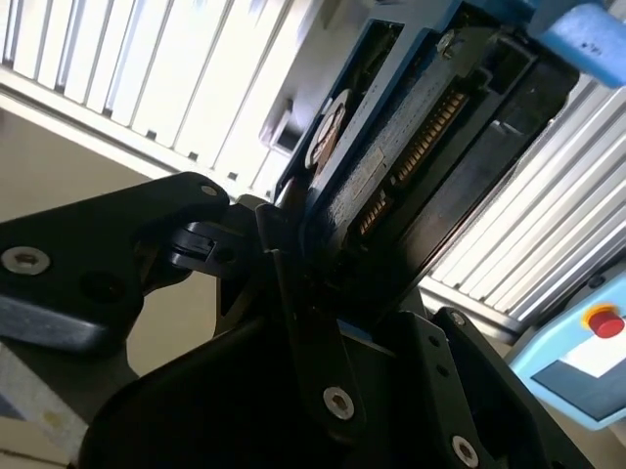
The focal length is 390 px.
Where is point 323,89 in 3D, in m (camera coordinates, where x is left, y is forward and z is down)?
(-0.008, 0.322, -0.124)

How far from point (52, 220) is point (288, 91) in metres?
0.285

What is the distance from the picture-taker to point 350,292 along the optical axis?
0.106 m

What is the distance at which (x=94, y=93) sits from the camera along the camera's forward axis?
0.329 metres

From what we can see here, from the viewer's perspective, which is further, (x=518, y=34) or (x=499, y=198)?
(x=499, y=198)

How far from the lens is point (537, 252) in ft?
1.381

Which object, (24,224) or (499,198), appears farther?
(499,198)

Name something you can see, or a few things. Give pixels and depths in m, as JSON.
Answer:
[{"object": "disk", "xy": [411, 148], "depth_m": 0.094}]

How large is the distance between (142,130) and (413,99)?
312 millimetres

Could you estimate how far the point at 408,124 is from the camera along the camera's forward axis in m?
0.096

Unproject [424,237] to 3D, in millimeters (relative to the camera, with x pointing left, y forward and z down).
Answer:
(-28, 96, 0)

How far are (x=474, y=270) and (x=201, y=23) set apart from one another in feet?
1.190

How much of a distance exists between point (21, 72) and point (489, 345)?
1.311ft

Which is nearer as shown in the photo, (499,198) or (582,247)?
(499,198)

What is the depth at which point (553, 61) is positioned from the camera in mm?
77

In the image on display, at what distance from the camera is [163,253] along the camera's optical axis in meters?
0.096

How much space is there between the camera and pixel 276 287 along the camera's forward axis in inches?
3.33

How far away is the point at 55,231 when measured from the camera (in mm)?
69
